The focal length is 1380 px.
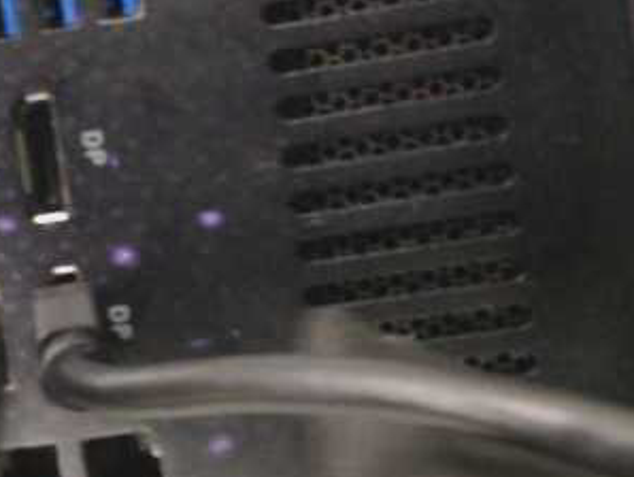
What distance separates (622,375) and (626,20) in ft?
0.15

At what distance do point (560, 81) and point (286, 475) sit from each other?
0.06 m

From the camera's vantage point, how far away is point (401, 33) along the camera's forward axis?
18.6 cm

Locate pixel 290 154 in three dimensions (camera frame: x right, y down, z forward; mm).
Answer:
(-4, -11, 187)

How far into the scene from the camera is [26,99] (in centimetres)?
18.7

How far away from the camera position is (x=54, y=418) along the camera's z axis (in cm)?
18.9

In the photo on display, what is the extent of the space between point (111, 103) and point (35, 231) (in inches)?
0.80

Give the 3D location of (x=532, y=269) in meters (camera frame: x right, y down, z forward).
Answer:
(0.028, 0.004, 0.186)

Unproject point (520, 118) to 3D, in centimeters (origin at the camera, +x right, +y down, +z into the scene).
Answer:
(2.6, -1.6, 18.5)

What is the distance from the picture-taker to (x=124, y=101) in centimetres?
18.6

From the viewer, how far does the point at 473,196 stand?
186 mm

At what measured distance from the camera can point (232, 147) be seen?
18.6 cm

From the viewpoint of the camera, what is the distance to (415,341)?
186 mm

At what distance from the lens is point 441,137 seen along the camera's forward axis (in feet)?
0.61

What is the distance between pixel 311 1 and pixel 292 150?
2.0 cm

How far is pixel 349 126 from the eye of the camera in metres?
0.19
